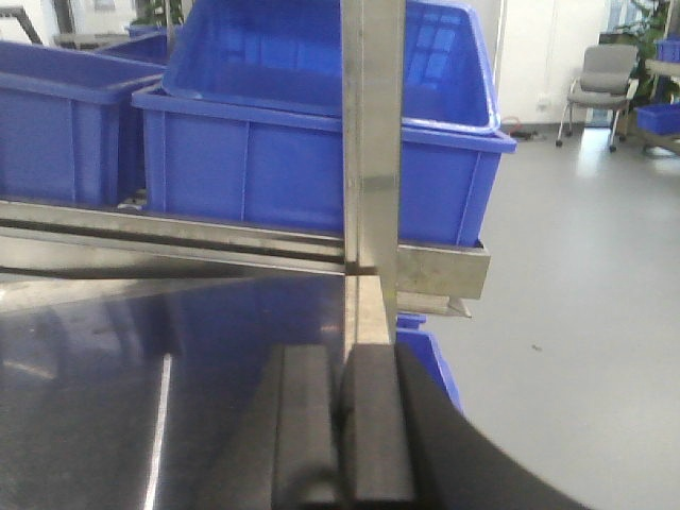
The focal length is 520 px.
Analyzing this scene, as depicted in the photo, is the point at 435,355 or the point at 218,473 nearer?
the point at 218,473

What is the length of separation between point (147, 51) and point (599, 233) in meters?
2.35

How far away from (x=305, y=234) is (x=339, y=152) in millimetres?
111

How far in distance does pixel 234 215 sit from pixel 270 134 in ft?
0.38

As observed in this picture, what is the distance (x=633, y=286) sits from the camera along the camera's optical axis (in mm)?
2202

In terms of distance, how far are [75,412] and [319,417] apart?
0.38 meters

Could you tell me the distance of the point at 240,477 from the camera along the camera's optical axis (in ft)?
0.26

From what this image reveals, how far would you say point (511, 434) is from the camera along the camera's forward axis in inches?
55.94

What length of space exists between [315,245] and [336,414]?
0.57m

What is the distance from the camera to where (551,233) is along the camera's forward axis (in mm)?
2725

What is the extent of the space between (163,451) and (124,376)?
101 millimetres

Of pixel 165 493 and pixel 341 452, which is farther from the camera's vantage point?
pixel 165 493

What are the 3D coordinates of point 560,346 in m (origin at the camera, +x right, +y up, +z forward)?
(0.749, -0.370, 1.800)

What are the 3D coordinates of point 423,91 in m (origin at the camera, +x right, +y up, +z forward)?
(0.150, 0.262, 0.946)

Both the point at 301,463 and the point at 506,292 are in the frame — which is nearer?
the point at 301,463

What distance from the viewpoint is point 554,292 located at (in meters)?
2.15

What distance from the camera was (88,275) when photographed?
2.082 ft

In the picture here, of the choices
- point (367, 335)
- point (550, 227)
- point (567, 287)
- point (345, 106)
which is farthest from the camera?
point (550, 227)

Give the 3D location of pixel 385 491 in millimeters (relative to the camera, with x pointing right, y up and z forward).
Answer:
(7, -37, 78)

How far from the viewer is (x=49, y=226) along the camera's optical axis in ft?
2.14

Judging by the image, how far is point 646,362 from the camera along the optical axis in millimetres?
1722

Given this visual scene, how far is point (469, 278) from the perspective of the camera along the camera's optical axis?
688mm

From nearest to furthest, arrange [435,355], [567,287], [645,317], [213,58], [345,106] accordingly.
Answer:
1. [345,106]
2. [213,58]
3. [435,355]
4. [645,317]
5. [567,287]
